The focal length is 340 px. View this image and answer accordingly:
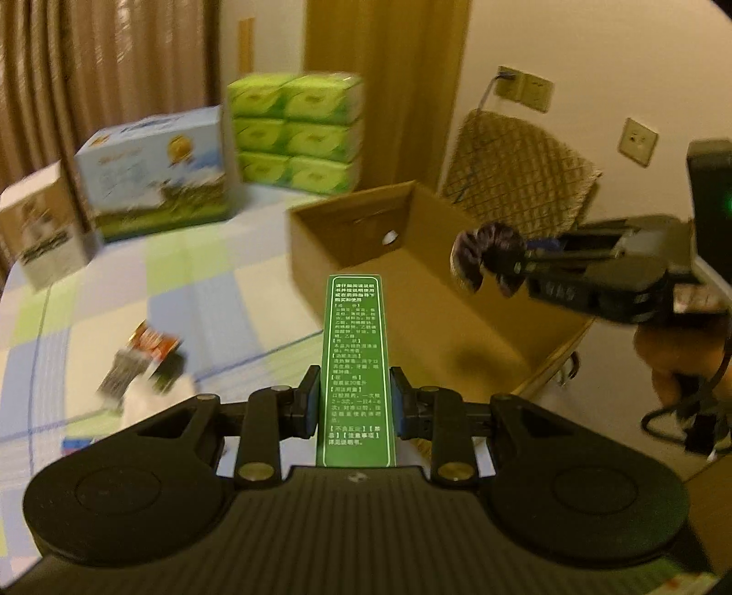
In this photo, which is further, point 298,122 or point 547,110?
point 547,110

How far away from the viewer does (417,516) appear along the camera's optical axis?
0.160 feet

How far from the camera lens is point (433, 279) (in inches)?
21.75

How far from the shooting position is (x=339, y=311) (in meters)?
0.169

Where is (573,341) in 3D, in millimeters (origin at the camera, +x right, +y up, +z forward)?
(221, -51, 296)

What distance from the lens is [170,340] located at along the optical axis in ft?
1.335

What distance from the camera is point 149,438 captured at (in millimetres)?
64

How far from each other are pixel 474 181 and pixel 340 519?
0.991 metres

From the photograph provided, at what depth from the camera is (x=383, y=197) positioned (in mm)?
502

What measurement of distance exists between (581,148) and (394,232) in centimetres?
56.3

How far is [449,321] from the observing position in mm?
489

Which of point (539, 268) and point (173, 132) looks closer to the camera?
point (539, 268)

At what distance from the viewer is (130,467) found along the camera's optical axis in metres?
0.053

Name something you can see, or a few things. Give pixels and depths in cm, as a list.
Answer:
- white cloth [151, 398]: 31.3 cm
- green medicine box [356, 362]: 14.8 cm
- scrunchie [485, 261]: 25.4 cm
- open cardboard box [412, 293]: 52.6 cm

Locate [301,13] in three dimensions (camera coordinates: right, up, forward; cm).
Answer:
(-12.1, 60.3, 55.5)

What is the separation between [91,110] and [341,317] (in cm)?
150.9

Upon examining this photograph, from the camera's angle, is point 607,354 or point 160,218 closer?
point 160,218

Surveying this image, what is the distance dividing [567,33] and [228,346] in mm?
993
